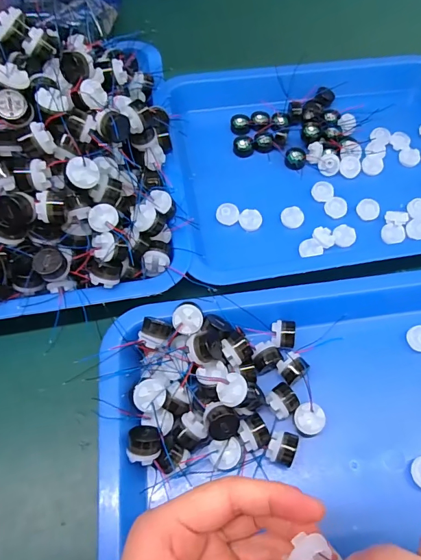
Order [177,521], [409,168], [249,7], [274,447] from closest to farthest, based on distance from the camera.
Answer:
[177,521]
[274,447]
[409,168]
[249,7]

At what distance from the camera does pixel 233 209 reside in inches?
14.95

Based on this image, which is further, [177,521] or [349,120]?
[349,120]

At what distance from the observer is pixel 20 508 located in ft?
0.922

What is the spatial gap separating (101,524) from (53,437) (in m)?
0.080

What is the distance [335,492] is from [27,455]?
215 mm

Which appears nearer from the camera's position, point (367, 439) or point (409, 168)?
point (367, 439)

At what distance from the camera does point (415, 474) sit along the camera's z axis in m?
0.261

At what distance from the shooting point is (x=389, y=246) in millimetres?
360

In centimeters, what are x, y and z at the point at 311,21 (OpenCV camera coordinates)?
(19.2, -48.2, 76.1)

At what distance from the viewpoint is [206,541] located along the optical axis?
18.8 centimetres

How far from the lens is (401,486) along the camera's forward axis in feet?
0.871

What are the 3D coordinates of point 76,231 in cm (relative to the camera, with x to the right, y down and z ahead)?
(-9.8, -3.6, 31.8)

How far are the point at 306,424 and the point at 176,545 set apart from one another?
0.130 metres

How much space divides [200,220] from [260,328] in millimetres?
127

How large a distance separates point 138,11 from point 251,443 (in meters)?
0.625

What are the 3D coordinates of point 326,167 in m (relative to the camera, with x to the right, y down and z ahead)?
(0.116, -0.111, 0.398)

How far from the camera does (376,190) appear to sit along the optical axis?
1.288 ft

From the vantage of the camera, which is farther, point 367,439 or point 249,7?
point 249,7

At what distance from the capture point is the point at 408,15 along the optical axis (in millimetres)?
732

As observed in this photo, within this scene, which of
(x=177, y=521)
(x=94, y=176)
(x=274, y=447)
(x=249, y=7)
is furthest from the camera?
(x=249, y=7)

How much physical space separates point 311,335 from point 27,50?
0.305 m

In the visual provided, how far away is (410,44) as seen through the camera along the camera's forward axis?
77.2cm
